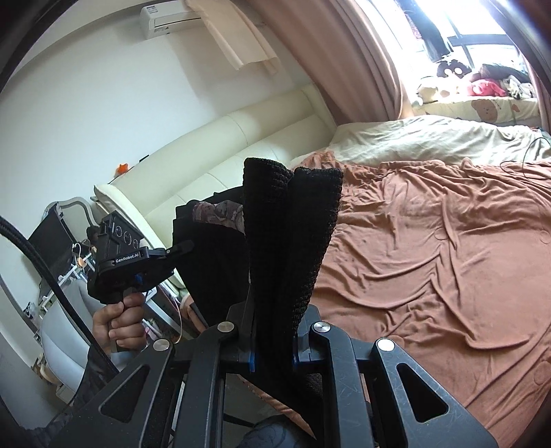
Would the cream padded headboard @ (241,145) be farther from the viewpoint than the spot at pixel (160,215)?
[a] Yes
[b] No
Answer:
[a]
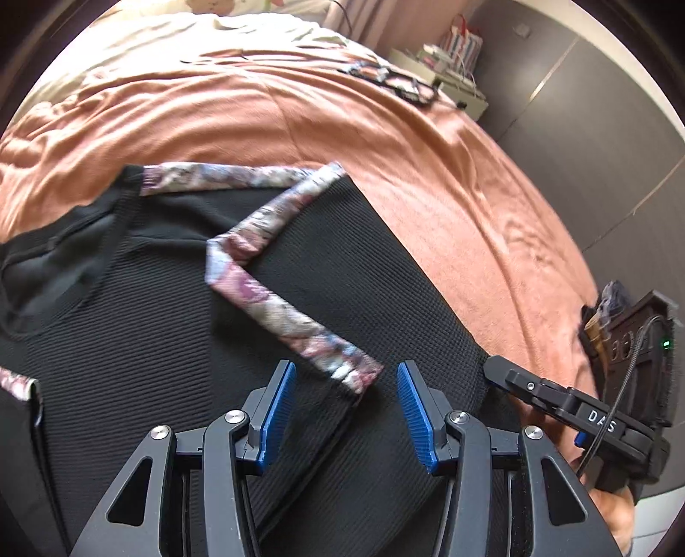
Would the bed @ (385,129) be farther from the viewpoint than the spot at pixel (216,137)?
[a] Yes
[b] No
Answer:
[a]
